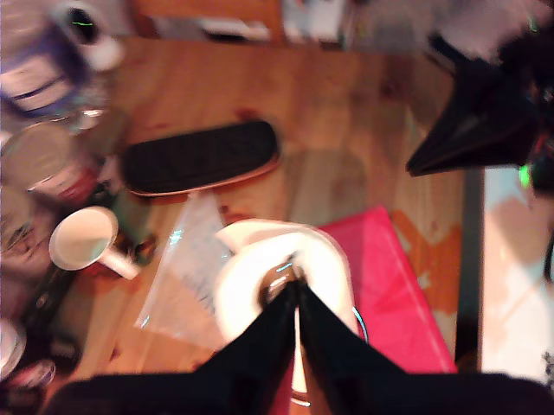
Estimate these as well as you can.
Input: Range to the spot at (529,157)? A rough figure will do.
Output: 28 cm
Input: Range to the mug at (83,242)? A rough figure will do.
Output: 53 cm
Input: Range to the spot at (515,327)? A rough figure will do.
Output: 46 cm
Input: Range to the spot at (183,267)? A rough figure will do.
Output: 55 cm
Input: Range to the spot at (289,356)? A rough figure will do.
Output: 11 cm
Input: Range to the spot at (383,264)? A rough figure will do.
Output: 51 cm
